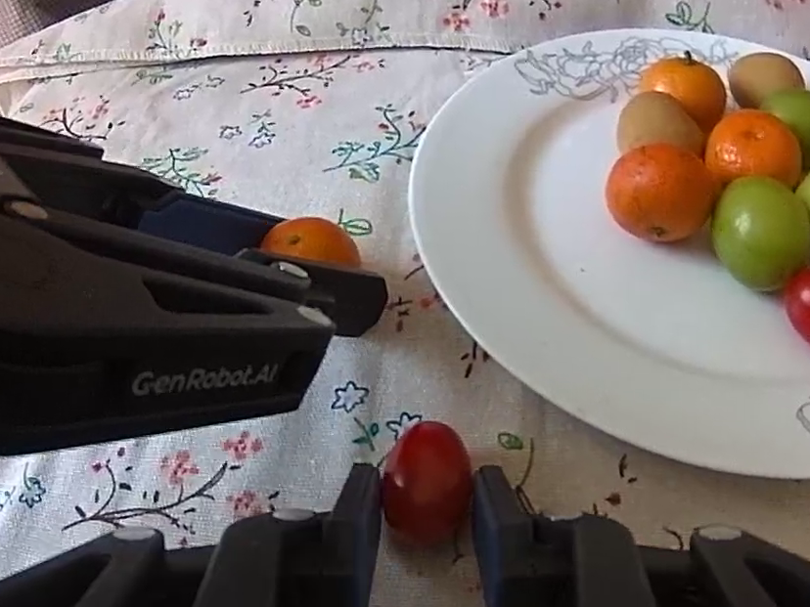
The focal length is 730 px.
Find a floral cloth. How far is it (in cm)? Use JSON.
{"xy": [287, 88], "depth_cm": 30.4}
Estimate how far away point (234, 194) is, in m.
0.25
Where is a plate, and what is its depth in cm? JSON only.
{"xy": [646, 339], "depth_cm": 19.0}
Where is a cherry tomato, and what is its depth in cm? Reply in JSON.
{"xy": [428, 476], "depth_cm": 13.7}
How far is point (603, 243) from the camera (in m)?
0.21
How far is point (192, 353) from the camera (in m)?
0.10
